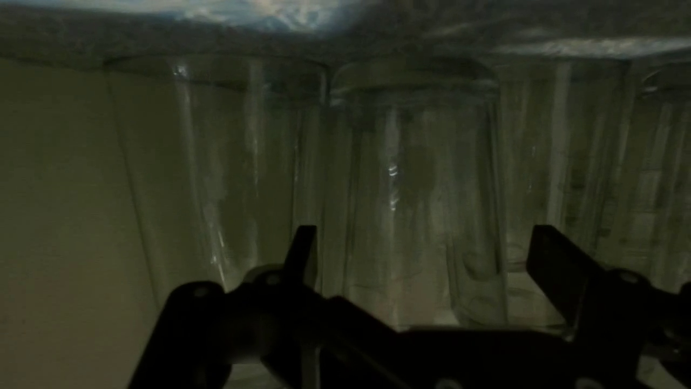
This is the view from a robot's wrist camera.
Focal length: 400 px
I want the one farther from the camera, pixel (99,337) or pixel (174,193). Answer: pixel (174,193)
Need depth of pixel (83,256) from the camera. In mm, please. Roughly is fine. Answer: 150
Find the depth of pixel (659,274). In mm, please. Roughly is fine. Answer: 259
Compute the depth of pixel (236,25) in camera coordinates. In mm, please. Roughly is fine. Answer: 92
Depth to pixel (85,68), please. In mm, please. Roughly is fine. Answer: 149
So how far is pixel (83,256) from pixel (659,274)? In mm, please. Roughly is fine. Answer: 323
